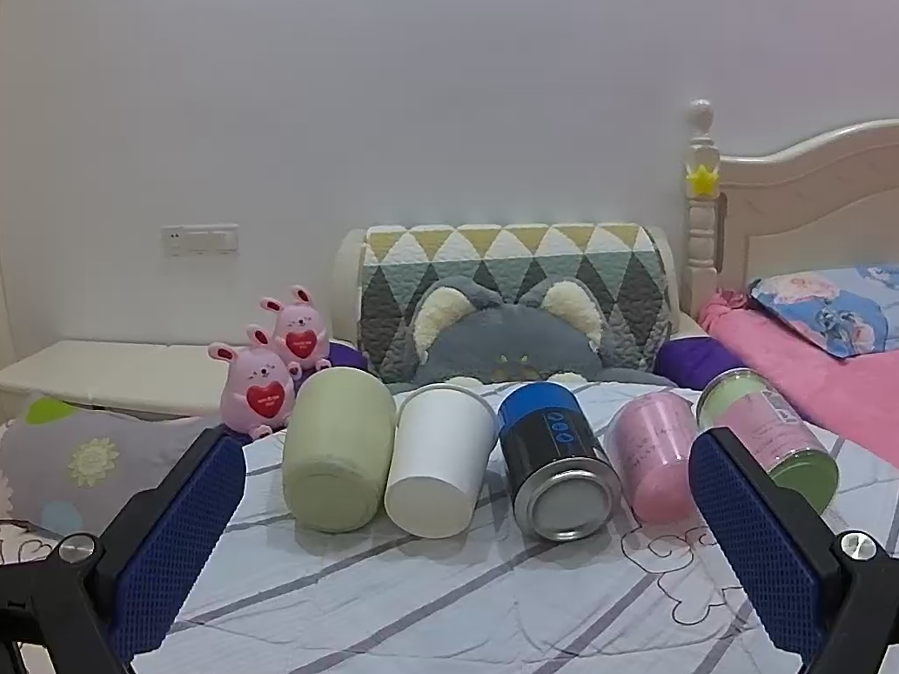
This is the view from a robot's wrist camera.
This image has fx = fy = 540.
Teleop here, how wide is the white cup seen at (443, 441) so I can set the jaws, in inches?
2.2 in
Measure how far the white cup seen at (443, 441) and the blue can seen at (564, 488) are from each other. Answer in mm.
78 mm
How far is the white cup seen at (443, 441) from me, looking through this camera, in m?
0.313 m
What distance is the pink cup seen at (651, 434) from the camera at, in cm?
30.6 cm
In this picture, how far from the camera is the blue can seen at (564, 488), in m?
0.279 m
